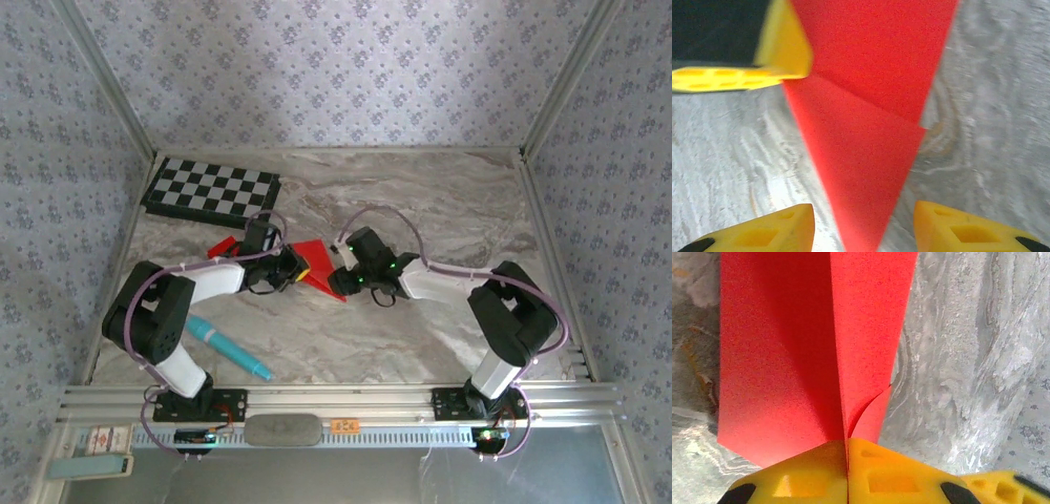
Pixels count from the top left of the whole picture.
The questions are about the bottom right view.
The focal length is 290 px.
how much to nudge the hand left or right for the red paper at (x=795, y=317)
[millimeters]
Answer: Left: 17 mm.
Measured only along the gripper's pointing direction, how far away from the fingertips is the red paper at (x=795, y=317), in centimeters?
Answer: 2.2 cm.
